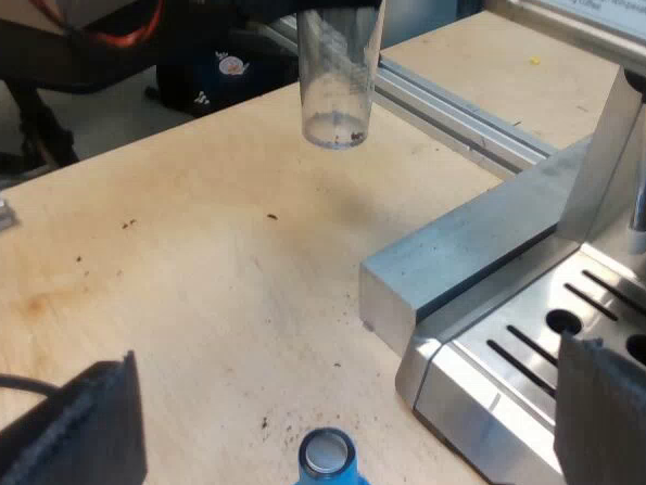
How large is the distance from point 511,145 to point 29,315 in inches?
14.33

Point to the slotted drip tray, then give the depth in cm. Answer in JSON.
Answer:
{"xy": [529, 359], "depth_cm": 32.4}

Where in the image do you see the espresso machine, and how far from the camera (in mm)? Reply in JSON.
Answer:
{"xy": [615, 163], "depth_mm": 347}

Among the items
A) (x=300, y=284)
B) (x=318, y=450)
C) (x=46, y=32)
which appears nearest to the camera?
(x=318, y=450)

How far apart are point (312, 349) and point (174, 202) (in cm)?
18.6

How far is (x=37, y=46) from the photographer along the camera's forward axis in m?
0.83

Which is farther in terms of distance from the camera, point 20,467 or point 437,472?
point 437,472

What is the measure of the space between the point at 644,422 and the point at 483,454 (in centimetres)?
25.6

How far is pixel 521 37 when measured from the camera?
2.330 ft

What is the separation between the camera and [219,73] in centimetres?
183.8

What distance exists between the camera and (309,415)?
37.1 cm

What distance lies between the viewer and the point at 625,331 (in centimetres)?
33.6

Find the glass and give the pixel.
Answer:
(334,76)

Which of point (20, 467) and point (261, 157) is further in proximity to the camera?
point (261, 157)

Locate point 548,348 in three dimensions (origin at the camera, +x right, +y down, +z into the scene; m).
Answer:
(0.112, 0.053, 0.328)

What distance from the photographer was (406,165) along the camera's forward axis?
0.55 m

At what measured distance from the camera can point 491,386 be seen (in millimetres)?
315

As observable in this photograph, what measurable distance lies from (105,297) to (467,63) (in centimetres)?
42.7

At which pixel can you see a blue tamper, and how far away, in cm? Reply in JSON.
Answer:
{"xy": [329, 461], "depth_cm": 27.6}

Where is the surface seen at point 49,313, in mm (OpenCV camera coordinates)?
(-177, 46, 438)

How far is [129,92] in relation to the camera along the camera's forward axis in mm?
1935
